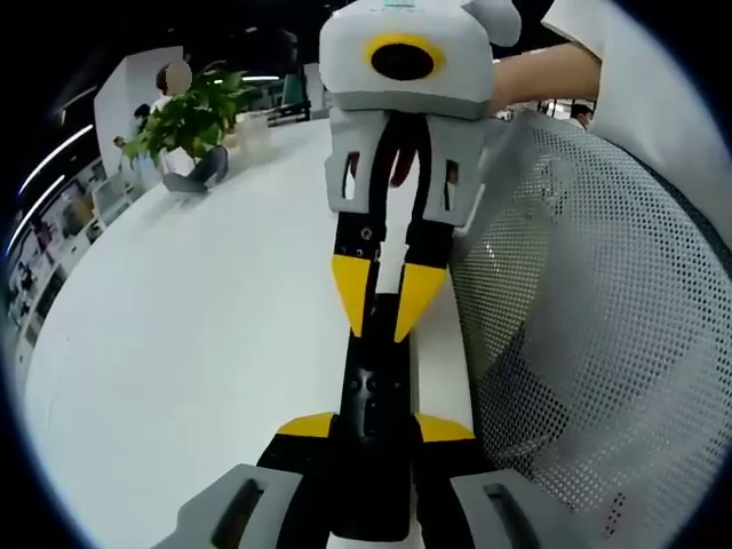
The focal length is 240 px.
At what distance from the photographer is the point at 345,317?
0.18 metres

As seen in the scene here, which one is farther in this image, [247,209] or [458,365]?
[247,209]

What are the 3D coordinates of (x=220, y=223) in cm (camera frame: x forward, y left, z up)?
(28.6, 23.0, 10.6)

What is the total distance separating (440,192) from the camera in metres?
0.10

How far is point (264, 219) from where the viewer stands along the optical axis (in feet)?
0.93

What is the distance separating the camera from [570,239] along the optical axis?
0.12 metres

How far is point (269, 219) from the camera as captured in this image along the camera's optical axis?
28.2 centimetres

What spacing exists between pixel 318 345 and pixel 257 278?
9.9cm

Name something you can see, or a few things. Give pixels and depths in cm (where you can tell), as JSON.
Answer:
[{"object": "black remote control", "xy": [373, 395], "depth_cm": 11.2}, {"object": "potted plant", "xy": [189, 114]}, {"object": "white counter", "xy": [195, 343], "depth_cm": 15.7}]

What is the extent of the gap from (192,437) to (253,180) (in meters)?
0.46

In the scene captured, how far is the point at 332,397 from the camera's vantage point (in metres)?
0.14

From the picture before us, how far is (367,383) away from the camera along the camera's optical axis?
0.379ft

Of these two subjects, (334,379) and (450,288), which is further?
(450,288)

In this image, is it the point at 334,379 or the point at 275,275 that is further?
the point at 275,275

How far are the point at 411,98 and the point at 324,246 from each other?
0.570 ft

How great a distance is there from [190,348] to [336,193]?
6.73 inches

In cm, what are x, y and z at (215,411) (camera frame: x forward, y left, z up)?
(12.3, 11.0, -7.8)

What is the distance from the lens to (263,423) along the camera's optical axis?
0.12 meters
